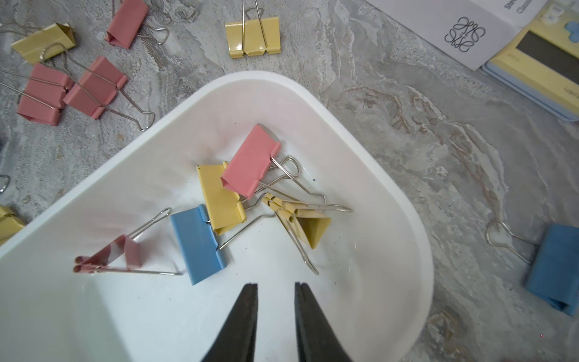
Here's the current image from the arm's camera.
How far is the blue clip @ x=194, y=231 from where the fingertips are? Roughly is fine. Answer in a sentence. Answer: From the fingertips, the distance to the blue clip @ x=194, y=231 comes to 0.09 meters.
How far is the yellow clip @ x=226, y=211 from where the fingertips are? Roughly is fine. Answer in a sentence. Answer: From the fingertips, the distance to the yellow clip @ x=226, y=211 comes to 0.07 meters.
How far is the pink binder clip @ x=123, y=245 from where the fingertips are? Roughly is fine. Answer in a sentence. Answer: From the fingertips, the distance to the pink binder clip @ x=123, y=245 comes to 0.11 meters.
